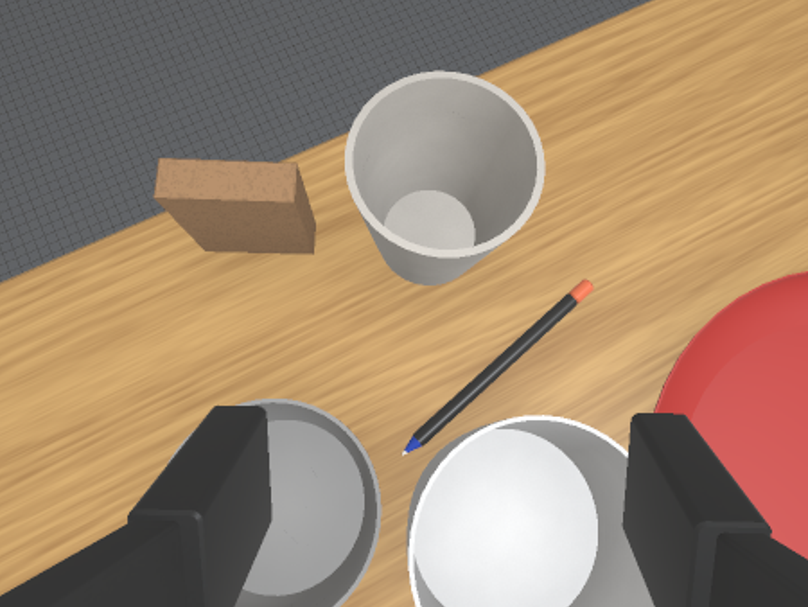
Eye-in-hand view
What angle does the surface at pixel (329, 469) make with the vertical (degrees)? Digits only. 90
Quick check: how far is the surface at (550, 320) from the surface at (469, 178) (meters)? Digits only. 0.080
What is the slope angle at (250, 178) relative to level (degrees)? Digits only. 0
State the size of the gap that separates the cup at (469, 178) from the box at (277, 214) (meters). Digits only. 0.022
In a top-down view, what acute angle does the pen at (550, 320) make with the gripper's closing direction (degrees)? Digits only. 42
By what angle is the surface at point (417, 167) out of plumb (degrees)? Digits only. 7
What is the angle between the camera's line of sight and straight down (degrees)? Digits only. 11
